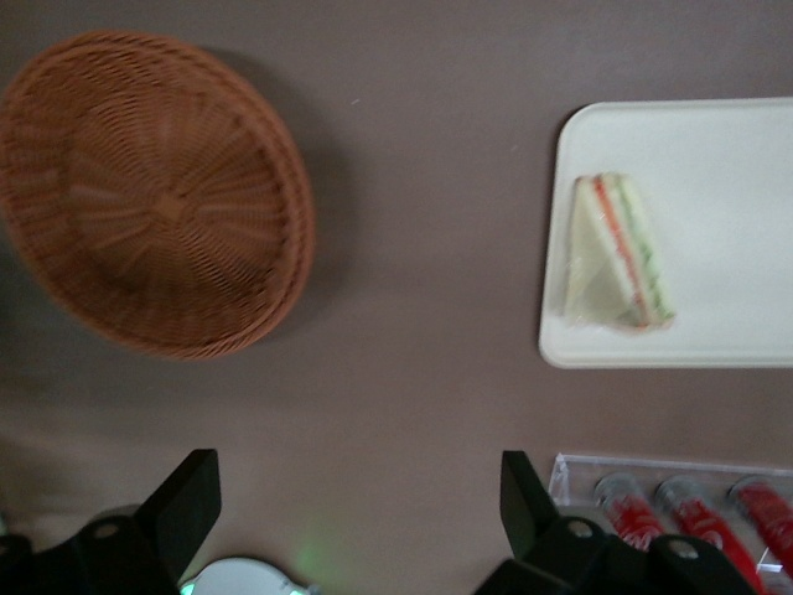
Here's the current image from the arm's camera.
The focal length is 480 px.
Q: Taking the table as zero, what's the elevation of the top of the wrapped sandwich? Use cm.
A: 11.0 centimetres
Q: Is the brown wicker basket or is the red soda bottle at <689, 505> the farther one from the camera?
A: The red soda bottle
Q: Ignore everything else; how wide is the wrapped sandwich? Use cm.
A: 8.0 centimetres
